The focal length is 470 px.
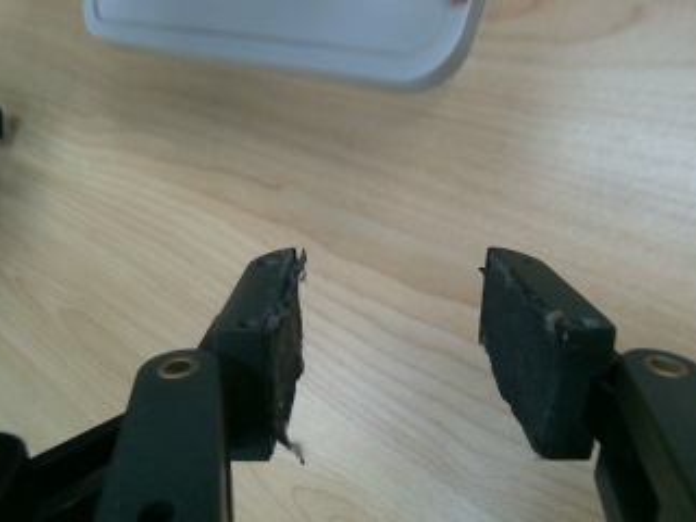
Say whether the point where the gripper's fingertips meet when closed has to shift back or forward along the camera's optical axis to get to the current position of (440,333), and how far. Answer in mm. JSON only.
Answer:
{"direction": "forward", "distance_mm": 71}

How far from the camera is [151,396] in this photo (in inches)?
2.51

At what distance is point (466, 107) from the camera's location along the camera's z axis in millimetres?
179

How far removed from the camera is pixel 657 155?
14.8 centimetres

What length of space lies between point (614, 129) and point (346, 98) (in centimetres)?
10.5

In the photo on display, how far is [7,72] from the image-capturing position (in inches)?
13.75

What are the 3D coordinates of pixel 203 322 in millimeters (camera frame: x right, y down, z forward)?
(-75, 32, 247)

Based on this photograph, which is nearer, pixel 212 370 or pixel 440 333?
pixel 212 370

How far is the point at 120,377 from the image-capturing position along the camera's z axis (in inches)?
11.10

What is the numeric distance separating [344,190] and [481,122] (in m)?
0.063

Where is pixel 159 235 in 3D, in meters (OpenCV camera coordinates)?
(-0.105, -0.014, 0.265)

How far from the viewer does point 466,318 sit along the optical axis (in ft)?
0.585

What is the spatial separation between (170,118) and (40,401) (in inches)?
8.64

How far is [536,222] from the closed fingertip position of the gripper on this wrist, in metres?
0.080

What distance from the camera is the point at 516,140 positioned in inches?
6.68

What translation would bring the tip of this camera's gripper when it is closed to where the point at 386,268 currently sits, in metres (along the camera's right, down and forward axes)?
(0.006, -0.003, 0.083)

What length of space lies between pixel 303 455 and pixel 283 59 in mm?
179

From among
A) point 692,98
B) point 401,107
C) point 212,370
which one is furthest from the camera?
point 401,107

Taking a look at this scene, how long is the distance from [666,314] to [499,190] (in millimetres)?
67

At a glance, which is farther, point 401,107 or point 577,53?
point 401,107

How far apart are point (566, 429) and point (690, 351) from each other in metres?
0.098

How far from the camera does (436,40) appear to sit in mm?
174

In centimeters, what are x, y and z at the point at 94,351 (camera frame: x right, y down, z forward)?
(-15.8, 5.6, 29.5)

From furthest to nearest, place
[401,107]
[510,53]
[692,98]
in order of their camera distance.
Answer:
[401,107]
[510,53]
[692,98]

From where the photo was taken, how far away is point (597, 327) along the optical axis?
6.8cm

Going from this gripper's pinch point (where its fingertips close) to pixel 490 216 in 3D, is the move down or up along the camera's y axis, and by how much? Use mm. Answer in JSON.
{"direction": "up", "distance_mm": 23}
